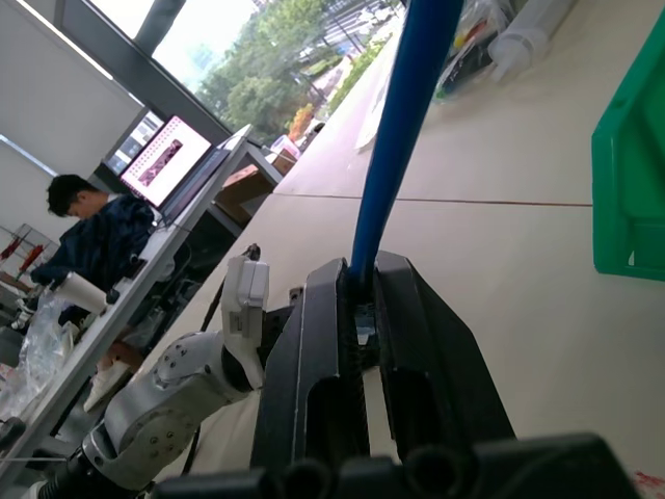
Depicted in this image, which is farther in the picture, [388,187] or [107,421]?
[107,421]

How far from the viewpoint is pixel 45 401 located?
1.05 m

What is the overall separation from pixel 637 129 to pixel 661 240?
0.05 metres

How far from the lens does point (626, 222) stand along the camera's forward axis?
0.20 metres

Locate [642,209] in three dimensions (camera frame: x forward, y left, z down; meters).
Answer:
(0.197, -0.154, -0.019)

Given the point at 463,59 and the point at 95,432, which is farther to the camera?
the point at 463,59

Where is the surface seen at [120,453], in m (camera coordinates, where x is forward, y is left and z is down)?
(0.290, 0.148, 0.146)

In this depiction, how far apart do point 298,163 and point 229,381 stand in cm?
54.2

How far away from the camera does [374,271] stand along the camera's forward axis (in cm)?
8.6

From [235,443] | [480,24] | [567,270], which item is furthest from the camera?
[480,24]

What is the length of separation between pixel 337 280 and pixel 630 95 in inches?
7.42

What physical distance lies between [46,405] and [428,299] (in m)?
1.27

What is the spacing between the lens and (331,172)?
648 mm

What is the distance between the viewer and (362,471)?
0.05 m

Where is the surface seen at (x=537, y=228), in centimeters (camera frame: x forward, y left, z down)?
(27.3, -14.1, -1.4)

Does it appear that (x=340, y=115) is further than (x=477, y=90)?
Yes

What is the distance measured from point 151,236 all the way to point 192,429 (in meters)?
1.38

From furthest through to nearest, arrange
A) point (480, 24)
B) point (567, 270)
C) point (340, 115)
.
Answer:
point (340, 115)
point (480, 24)
point (567, 270)

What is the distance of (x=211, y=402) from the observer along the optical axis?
30.6 cm

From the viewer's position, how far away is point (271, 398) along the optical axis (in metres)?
0.07

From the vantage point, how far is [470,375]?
64mm

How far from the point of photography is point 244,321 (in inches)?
10.30

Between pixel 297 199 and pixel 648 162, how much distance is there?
0.52 m
